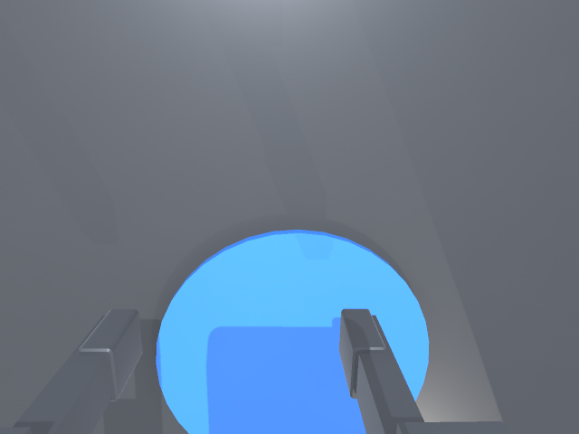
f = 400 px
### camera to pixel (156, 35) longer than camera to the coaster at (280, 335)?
no

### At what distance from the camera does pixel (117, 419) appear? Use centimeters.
around 14.7 centimeters

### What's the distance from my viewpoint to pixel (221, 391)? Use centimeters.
around 14.2 centimeters

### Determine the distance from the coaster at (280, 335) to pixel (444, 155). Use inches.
around 3.2 inches

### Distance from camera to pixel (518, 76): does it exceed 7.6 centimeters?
yes

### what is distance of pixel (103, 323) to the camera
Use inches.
around 4.2 inches

